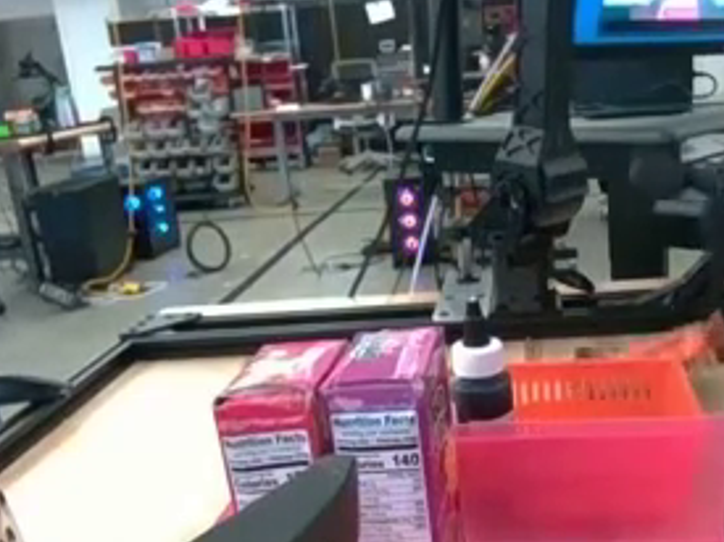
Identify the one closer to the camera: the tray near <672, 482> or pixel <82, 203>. tray near <672, 482>
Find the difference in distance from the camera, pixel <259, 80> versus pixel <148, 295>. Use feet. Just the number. 3.1
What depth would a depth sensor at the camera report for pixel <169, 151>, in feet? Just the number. 15.2
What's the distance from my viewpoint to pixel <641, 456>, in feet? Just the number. 1.4
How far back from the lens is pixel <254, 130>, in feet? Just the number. 15.5
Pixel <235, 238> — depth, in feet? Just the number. 13.7
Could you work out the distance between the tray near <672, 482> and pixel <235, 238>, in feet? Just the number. 12.5
